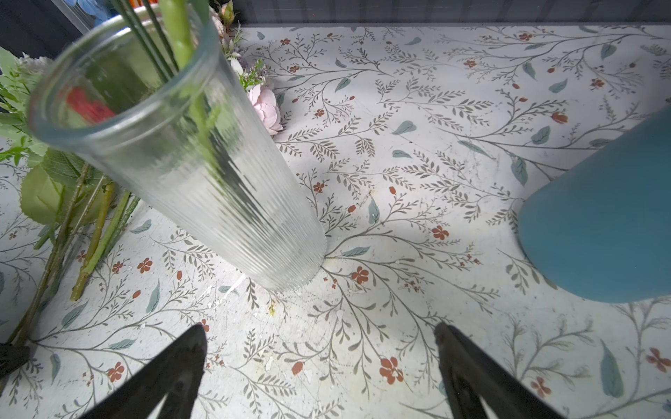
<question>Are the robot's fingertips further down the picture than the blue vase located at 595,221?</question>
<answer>yep</answer>
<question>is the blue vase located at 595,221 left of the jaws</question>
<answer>nope</answer>
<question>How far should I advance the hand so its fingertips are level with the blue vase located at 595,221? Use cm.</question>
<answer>about 7 centimetres</answer>
